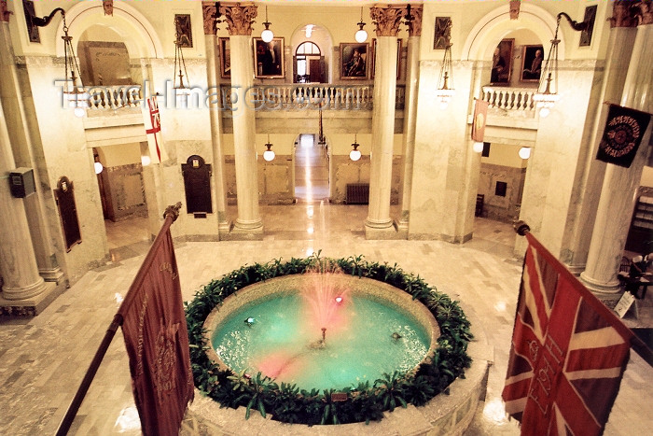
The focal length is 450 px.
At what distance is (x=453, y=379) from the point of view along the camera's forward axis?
6840 millimetres

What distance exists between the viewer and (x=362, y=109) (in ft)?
48.8

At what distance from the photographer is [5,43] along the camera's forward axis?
931 centimetres

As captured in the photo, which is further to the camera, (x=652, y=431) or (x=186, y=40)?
(x=186, y=40)

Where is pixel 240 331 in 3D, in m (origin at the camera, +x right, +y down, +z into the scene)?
(-1.69, 2.23, 8.91)

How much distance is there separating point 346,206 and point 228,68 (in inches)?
269

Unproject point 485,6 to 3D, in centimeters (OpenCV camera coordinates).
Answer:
(421, -561, 1204)

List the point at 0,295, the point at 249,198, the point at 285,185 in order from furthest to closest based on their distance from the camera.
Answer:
the point at 285,185, the point at 249,198, the point at 0,295

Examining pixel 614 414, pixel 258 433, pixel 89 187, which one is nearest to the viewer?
pixel 258 433

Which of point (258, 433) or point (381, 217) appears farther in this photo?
point (381, 217)

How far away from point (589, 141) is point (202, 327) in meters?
9.67

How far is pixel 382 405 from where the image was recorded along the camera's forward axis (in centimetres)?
623

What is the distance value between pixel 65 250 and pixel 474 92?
11578mm

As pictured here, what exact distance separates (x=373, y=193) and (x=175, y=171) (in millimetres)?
6035

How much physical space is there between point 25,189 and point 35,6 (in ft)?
13.1

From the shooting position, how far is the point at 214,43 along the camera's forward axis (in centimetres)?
1279

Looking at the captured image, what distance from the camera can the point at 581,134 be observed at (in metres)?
10.9

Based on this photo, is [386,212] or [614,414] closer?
[614,414]

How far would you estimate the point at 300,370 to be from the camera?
7.70 m

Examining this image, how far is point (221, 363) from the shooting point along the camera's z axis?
23.0ft

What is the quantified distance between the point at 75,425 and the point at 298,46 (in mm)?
20343

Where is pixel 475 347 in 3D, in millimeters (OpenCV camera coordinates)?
(2475, 2157, 7562)

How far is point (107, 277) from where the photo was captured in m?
11.8
